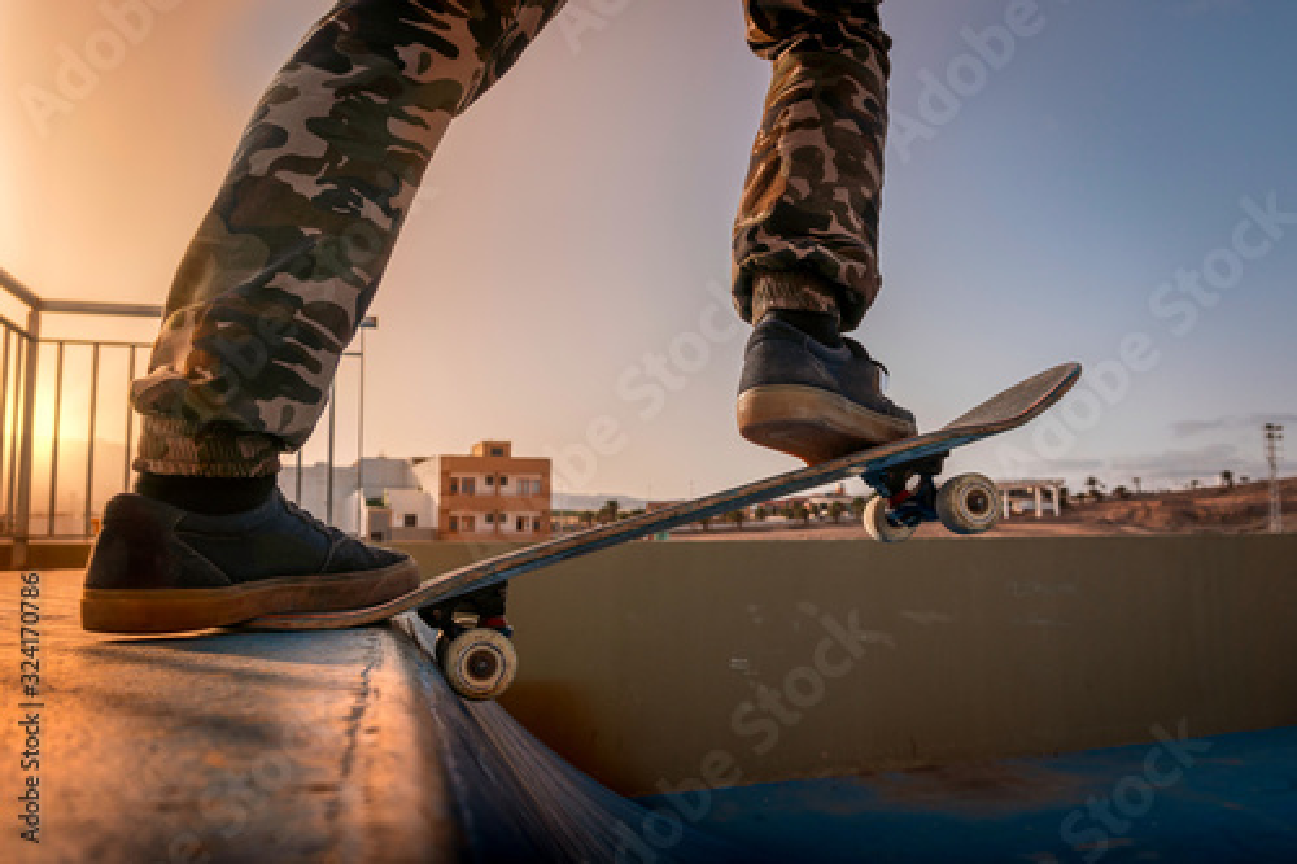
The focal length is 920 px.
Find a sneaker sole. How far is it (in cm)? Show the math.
Pixel: (239, 600)
Opposite edges: (81, 618), (418, 582)
Size in the image = √((418 − 81)² + (618 − 582)²) = 339 px
Actual size ≈ 26.4 cm
Distance from the camera = focal length × actual size ÷ size in the image = 920 × 26.4 ÷ 339 = 71.6 cm
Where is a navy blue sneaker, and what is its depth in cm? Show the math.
Pixel: (226, 566)
Opposite edges: (86, 569), (416, 566)
Size in the image = √((416 − 86)² + (569 − 566)²) = 330 px
Actual size ≈ 25.7 cm
Distance from the camera = focal length × actual size ÷ size in the image = 920 × 25.7 ÷ 330 = 71.6 cm
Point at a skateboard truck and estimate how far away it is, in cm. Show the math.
Pixel: (927, 502)
Opposite edges: (865, 507), (997, 499)
Size in the image = √((997 − 865)² + (507 − 499)²) = 132 px
Actual size ≈ 13.7 cm
Distance from the camera = focal length × actual size ÷ size in the image = 920 × 13.7 ÷ 132 = 95.5 cm
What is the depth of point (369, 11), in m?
0.70
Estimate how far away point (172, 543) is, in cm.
70.4
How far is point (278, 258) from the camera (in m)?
0.68
